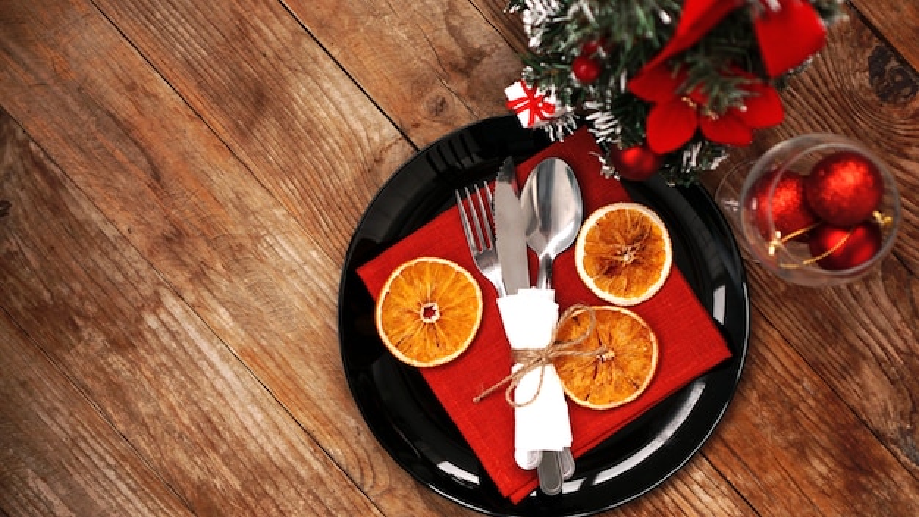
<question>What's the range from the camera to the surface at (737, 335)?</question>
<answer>approx. 30.0 in</answer>
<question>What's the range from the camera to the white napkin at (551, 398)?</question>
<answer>approx. 29.2 in</answer>
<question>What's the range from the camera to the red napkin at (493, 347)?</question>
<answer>approx. 30.2 in</answer>
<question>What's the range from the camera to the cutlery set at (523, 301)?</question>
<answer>approx. 29.2 in</answer>
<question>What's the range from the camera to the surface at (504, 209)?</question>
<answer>approx. 29.8 in</answer>
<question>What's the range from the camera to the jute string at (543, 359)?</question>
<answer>approx. 29.2 in</answer>
